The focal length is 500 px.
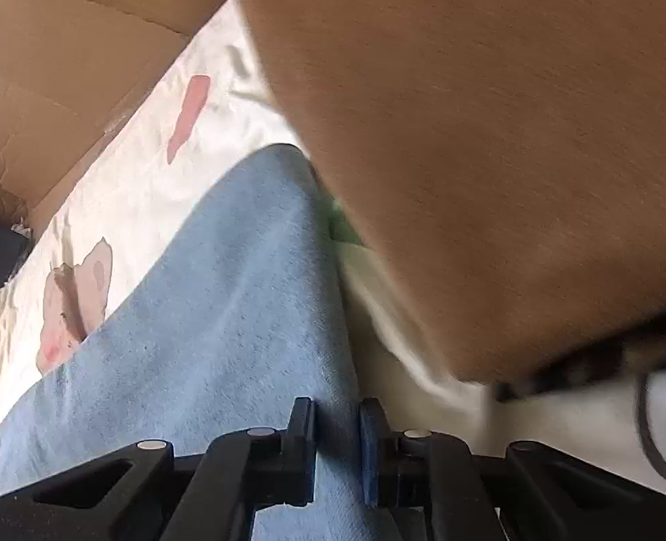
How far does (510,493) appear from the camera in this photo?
0.079 metres

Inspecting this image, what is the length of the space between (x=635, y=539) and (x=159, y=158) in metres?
0.413

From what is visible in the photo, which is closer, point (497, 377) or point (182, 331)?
point (497, 377)

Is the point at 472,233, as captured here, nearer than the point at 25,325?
Yes

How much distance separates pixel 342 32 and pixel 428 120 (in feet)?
0.111

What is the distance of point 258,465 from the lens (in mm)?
92

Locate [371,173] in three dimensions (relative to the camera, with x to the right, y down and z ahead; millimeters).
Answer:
(10, -24, 125)

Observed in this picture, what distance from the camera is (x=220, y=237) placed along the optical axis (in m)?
0.224

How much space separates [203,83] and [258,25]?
26.2 centimetres

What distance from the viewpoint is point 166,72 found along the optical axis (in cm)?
44.1

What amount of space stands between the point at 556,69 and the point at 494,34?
16 millimetres

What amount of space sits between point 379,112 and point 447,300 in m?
0.050

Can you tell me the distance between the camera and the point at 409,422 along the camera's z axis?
0.161 metres

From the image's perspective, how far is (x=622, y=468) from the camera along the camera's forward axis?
0.121 metres

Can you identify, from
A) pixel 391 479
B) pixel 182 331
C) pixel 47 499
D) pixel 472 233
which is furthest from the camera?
pixel 182 331

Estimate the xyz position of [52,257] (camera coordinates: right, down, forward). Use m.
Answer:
(-0.333, -0.018, 0.531)

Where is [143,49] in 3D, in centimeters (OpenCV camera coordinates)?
(-19.3, -22.7, 45.3)

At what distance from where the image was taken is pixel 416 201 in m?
0.120

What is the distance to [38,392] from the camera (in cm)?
36.1

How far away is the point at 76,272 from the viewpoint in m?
0.467

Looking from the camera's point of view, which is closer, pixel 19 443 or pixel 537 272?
pixel 537 272

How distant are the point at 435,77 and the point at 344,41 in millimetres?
27

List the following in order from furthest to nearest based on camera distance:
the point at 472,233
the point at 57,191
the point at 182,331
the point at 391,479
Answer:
the point at 57,191, the point at 182,331, the point at 472,233, the point at 391,479
